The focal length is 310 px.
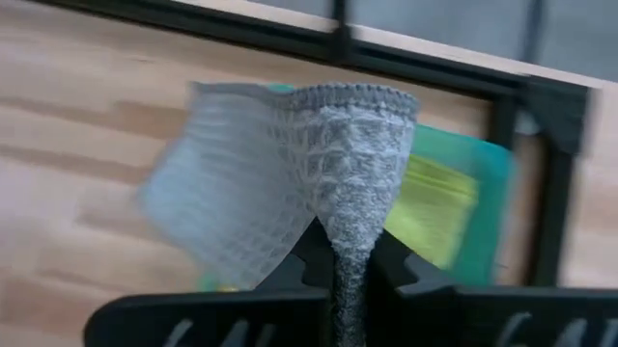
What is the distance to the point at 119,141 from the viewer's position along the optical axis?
0.273 m

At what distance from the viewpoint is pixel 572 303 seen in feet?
0.115

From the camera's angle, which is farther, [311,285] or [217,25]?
[217,25]

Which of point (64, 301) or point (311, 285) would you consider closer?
point (311, 285)

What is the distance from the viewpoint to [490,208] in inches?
10.53

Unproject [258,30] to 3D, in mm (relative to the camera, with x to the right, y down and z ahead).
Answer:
(-49, -127, 273)

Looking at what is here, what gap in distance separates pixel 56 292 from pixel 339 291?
0.980ft

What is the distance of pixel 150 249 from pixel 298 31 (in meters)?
0.227

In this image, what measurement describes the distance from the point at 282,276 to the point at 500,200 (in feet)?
0.864

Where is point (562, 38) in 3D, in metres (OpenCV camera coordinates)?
(0.222, -0.123, 0.279)

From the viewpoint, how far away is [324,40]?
270 millimetres

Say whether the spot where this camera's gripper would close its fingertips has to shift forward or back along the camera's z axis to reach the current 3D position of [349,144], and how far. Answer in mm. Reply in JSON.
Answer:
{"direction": "back", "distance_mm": 23}

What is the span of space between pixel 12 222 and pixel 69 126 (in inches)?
3.66

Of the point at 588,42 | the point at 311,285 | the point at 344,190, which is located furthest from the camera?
the point at 588,42

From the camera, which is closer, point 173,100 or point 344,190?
point 344,190

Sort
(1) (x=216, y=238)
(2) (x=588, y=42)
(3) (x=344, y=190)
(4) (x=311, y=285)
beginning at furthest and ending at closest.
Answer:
(2) (x=588, y=42) → (1) (x=216, y=238) → (3) (x=344, y=190) → (4) (x=311, y=285)

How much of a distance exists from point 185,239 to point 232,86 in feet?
0.449

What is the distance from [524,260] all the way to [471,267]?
0.174 ft

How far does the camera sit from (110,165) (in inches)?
10.67

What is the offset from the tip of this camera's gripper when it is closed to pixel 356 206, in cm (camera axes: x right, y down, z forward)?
(0.1, -1.0, -2.5)

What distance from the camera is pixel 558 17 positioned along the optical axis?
0.280 m

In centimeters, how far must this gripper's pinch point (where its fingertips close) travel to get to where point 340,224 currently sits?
2.6

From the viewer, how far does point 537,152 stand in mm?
280

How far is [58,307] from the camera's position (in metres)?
0.260

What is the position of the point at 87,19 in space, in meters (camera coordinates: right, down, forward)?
(-0.205, -0.140, 0.280)

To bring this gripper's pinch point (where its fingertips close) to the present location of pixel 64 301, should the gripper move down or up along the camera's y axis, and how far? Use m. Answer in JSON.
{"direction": "down", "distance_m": 0.088}

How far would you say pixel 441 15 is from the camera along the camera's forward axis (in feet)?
0.922
